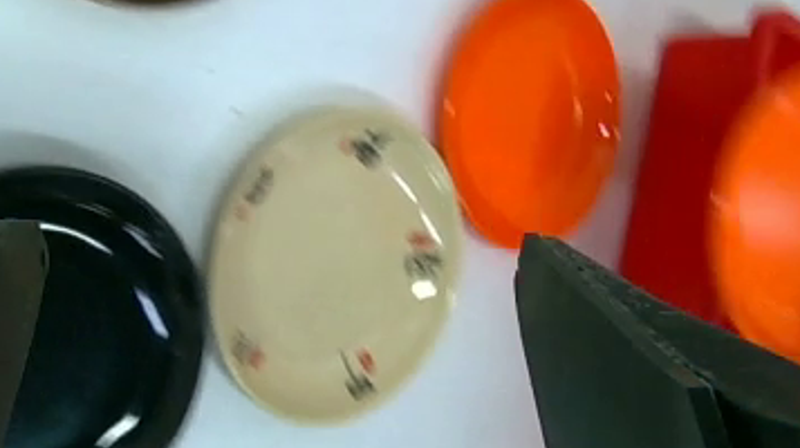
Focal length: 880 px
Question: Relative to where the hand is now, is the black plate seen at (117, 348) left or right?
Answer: left

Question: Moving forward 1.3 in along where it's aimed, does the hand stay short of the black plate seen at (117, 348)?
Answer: yep

